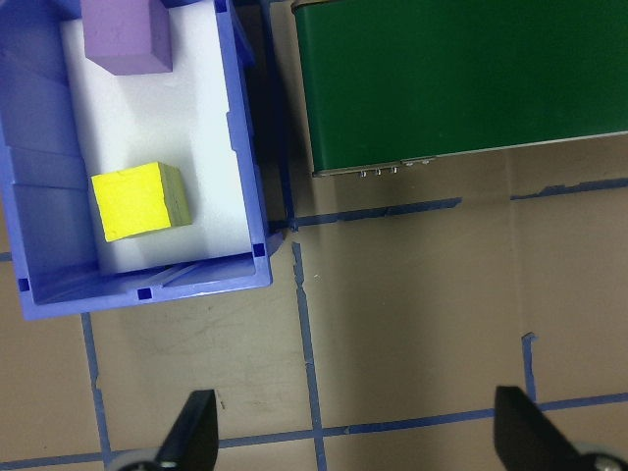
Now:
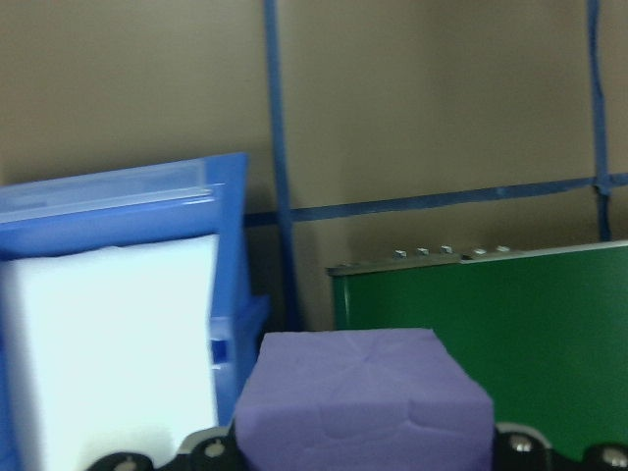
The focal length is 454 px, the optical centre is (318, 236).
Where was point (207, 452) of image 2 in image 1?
on the gripper
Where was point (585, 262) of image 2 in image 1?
out of view
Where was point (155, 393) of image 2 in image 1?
[177, 114]
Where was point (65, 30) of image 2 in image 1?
out of view
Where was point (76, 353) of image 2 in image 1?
[120, 86]
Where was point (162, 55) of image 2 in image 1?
out of view
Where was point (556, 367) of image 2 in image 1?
[450, 63]
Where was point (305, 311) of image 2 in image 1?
[283, 68]
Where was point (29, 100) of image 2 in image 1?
out of view
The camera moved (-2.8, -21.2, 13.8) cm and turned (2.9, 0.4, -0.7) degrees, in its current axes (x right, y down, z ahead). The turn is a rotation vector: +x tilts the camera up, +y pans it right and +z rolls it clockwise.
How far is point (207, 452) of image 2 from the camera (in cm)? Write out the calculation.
Match in image 1: it moves with the camera, so can't triangulate
Depth by eye ≈ 10.6 cm
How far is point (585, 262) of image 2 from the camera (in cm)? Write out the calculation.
Match in image 1: out of view, so can't triangulate
Depth by eye ≈ 27.5 cm
